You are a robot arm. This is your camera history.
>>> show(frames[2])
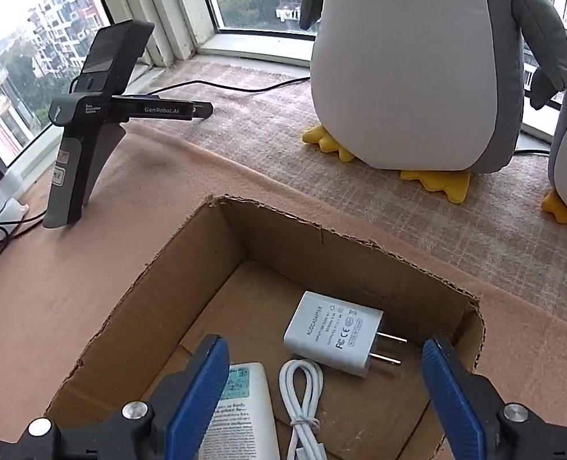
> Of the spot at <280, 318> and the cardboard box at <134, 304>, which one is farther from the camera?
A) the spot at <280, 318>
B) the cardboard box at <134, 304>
A
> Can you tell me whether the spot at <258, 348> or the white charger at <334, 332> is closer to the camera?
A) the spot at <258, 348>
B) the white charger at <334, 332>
B
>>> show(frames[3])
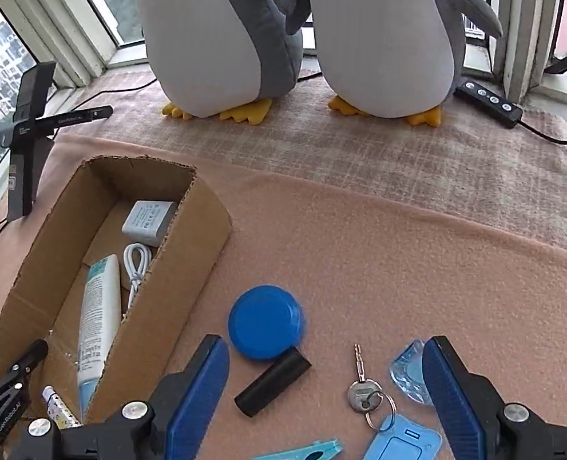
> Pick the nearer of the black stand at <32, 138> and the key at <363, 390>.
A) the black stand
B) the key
B
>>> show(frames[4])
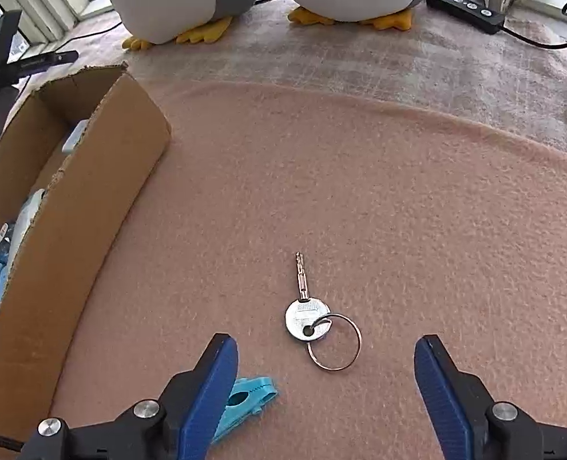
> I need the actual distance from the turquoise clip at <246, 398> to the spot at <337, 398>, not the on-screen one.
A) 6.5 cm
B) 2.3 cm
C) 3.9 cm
C
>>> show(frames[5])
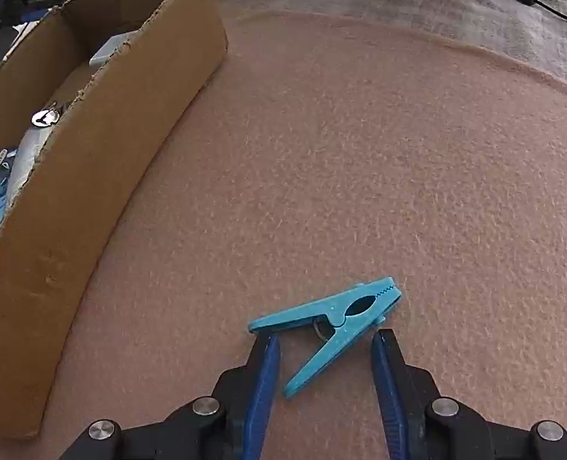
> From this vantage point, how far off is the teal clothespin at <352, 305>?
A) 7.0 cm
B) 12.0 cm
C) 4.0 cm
B
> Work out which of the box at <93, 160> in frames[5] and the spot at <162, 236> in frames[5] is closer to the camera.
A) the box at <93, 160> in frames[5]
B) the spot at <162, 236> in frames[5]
A
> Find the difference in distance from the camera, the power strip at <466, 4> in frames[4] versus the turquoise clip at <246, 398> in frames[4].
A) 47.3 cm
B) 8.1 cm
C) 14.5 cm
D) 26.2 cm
B
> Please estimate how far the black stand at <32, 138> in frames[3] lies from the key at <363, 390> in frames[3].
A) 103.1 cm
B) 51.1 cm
B
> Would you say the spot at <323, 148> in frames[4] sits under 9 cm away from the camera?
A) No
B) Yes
A
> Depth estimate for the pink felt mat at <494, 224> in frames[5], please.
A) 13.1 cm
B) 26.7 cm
A
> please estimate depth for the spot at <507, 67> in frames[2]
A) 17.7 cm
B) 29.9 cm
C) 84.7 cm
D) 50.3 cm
A
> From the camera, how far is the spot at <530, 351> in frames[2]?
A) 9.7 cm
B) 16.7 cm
B
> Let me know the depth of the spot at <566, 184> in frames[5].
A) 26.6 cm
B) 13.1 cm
B
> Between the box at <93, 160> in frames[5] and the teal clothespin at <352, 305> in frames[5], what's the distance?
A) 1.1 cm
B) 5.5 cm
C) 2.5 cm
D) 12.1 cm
D
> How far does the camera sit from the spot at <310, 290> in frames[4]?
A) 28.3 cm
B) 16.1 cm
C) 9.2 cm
B
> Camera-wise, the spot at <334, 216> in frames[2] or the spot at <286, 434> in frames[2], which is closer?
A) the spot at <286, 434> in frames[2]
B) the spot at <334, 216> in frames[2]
A
